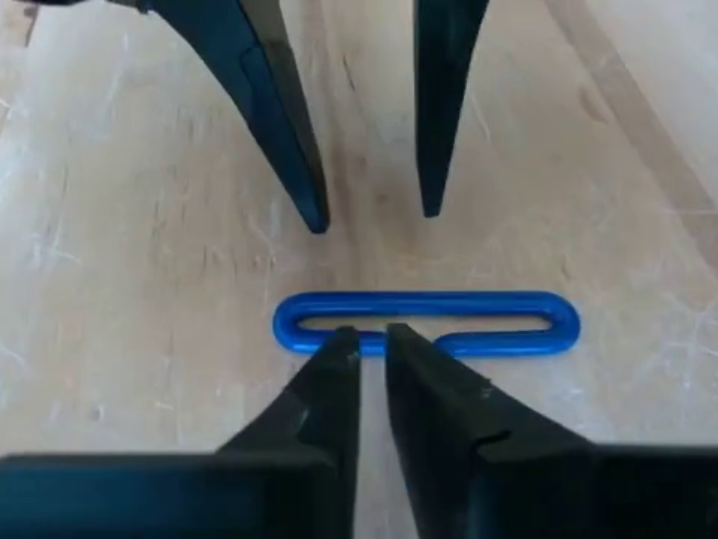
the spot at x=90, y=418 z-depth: 11.8 centimeters
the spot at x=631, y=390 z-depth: 12.5 centimeters
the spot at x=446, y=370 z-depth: 8.3 centimeters
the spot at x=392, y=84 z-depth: 18.3 centimeters
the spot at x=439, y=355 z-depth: 9.0 centimeters
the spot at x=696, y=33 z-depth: 19.8 centimeters
